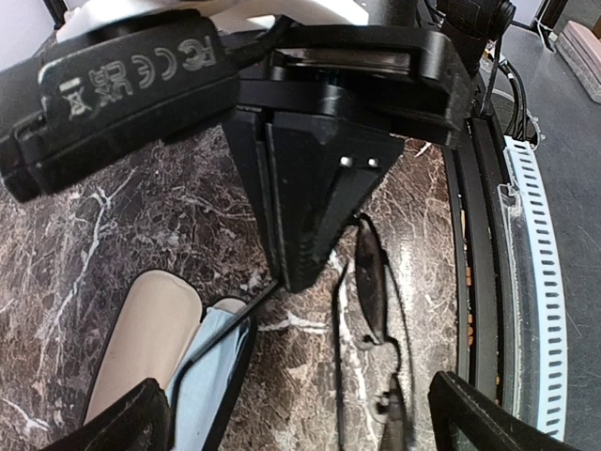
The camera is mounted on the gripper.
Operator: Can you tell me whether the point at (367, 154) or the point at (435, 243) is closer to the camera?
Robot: the point at (367, 154)
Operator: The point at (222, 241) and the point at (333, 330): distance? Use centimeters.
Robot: 11.6 cm
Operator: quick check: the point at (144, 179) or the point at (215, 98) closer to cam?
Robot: the point at (215, 98)
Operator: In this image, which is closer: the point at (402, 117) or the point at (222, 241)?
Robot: the point at (402, 117)
